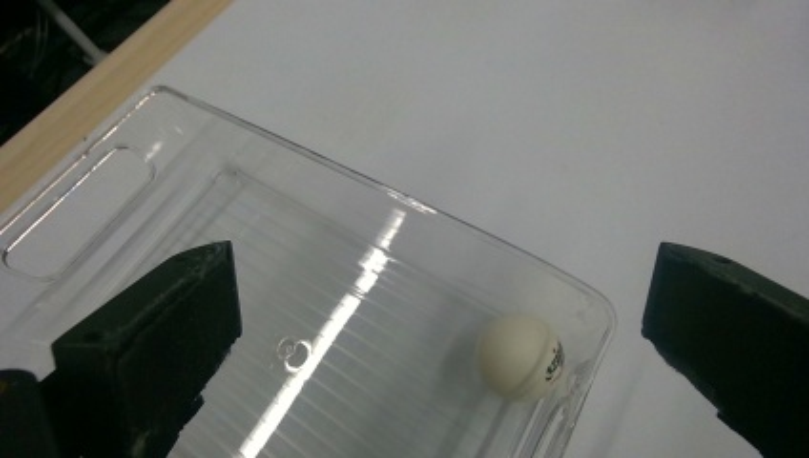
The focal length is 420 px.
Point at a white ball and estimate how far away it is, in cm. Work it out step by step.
Location: (521, 353)
Edges: (477, 357), (563, 357)
Size in pixels = 563 − 477 = 86 px
Real size ≈ 3.7 cm
Distance from the camera = focal length × real size ÷ size in pixels = 420 × 3.7 ÷ 86 = 18.1 cm
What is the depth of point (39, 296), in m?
0.28
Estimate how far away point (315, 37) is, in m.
0.36
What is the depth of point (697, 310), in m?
0.08
